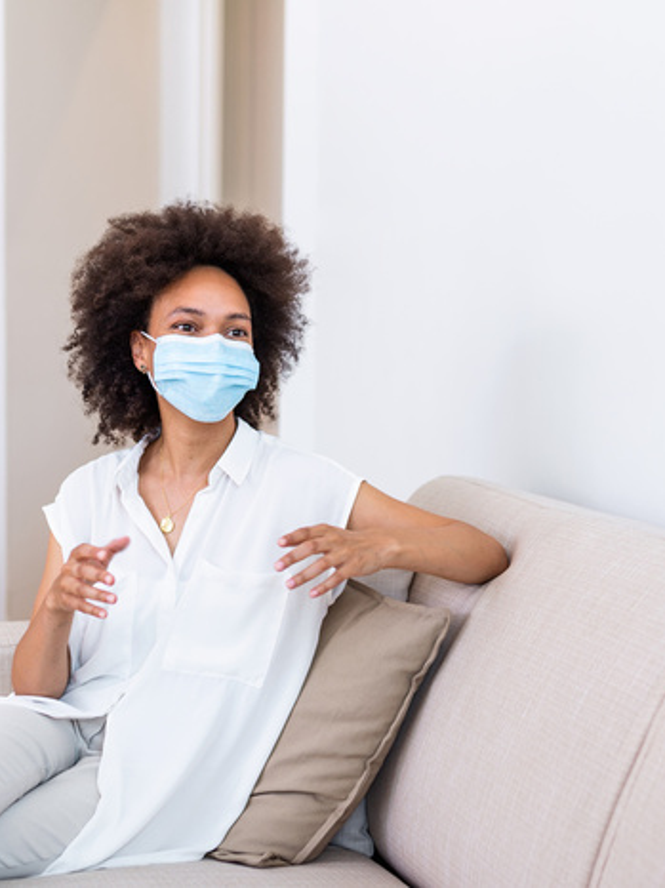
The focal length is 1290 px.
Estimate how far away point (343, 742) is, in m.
1.540
